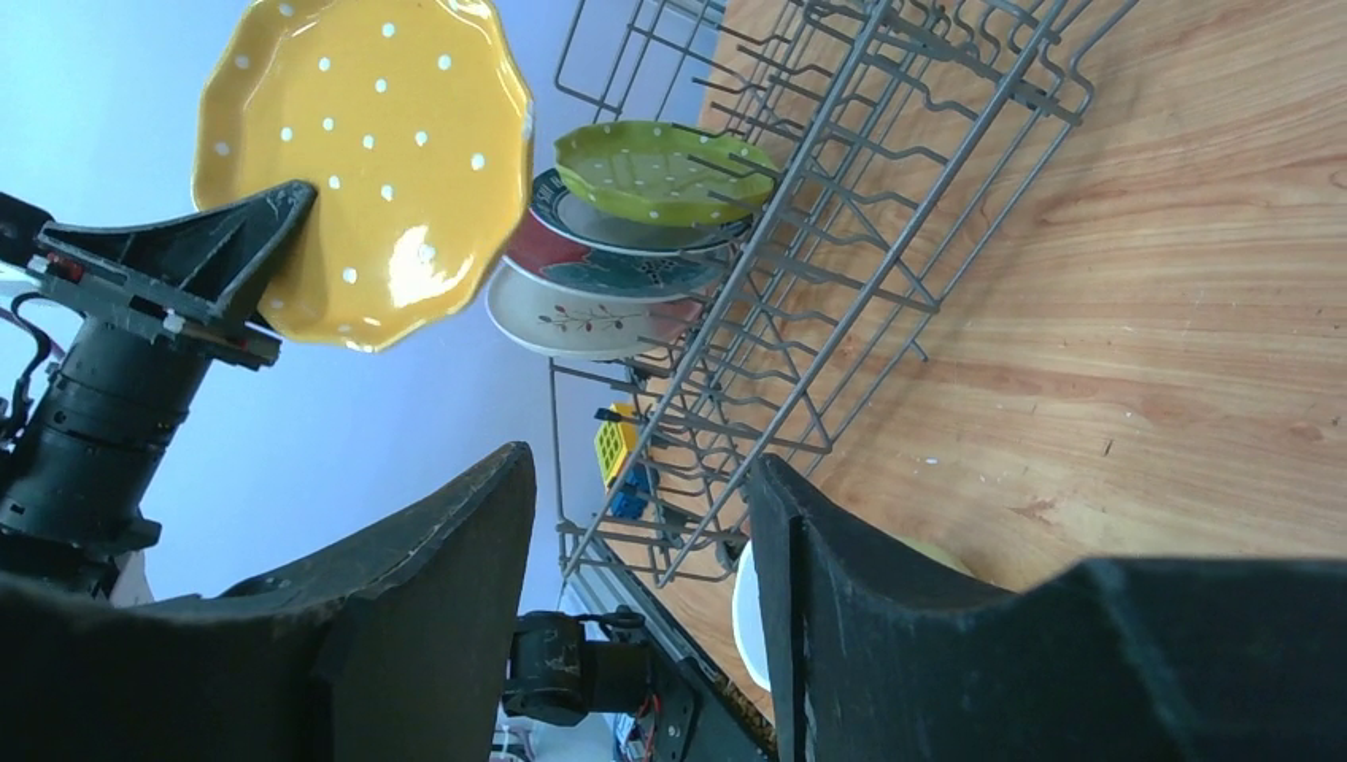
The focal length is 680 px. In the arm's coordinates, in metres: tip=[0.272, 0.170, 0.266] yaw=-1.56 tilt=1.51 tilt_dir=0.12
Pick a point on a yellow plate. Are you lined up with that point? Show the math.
Yellow plate: at (367, 99)
Where the gripper would land, going straight down: (1258, 598)
Error right in the picture ≈ -0.132 m
Error up in the picture ≈ 0.233 m
Picture right, in the arm's axes = (cos(yaw), sin(yaw)) = (cos(-1.56), sin(-1.56)) = (0.011, -1.000)
Picture up, in the arm's axes = (-sin(yaw), cos(yaw)) = (1.000, 0.011)
Move = error right × picture right + error up × picture up = -0.132 × (0.011, -1.000) + 0.233 × (1.000, 0.011) = (0.232, 0.135) m
Target = tip + move = (0.272, 0.170) + (0.232, 0.135) = (0.504, 0.305) m
Distance to move = √(0.232² + 0.135²) = 0.268 m
Lined up (within 0.02 m)? 0.268 ≥ 0.02, so no
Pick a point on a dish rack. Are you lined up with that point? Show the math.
Dish rack: at (914, 142)
Where the gripper would land, going straight down: (1258, 598)
Error right in the picture ≈ -0.075 m
Error up in the picture ≈ 0.333 m
Picture right, in the arm's axes = (cos(yaw), sin(yaw)) = (cos(-1.56), sin(-1.56)) = (0.011, -1.000)
Picture up, in the arm's axes = (-sin(yaw), cos(yaw)) = (1.000, 0.011)
Move = error right × picture right + error up × picture up = -0.075 × (0.011, -1.000) + 0.333 × (1.000, 0.011) = (0.332, 0.079) m
Target = tip + move = (0.272, 0.170) + (0.332, 0.079) = (0.604, 0.249) m
Distance to move = √(0.332² + 0.079²) = 0.341 m
Lined up (within 0.02 m)? 0.341 ≥ 0.02, so no
